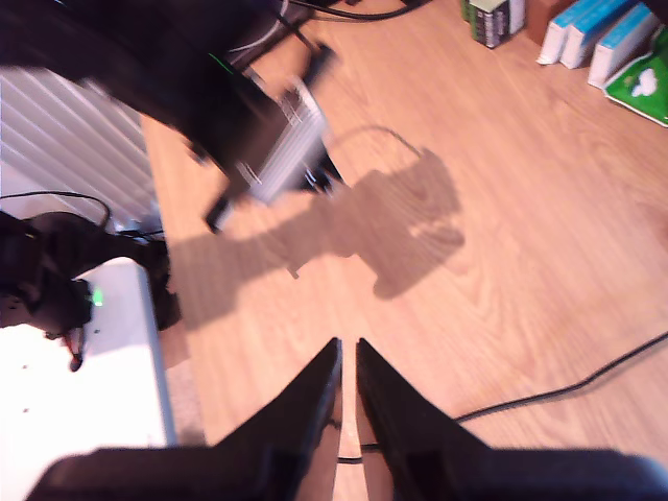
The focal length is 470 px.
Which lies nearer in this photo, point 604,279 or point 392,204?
point 604,279

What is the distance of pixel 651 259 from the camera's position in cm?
38.6

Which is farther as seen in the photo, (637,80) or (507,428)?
(637,80)

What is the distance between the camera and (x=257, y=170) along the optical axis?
0.286 m

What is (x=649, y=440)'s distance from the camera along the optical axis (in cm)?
33.5

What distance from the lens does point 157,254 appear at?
1.582 metres

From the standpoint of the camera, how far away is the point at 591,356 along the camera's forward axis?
0.369 metres

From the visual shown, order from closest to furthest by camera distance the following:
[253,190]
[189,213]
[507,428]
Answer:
[253,190] → [507,428] → [189,213]

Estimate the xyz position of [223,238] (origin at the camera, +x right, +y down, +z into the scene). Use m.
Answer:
(-0.129, -0.013, 0.526)

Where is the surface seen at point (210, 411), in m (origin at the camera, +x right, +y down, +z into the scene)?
(-0.121, 0.150, 0.443)

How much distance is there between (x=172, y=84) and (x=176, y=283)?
0.922 feet

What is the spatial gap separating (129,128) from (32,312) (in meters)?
0.778

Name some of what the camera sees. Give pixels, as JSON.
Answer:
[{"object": "black cable", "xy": [564, 389]}]

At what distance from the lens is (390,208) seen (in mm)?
481

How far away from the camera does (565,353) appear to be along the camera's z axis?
0.375 m

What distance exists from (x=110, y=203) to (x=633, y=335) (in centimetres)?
131.0

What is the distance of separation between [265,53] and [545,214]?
42.6cm

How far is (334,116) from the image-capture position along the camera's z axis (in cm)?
55.6
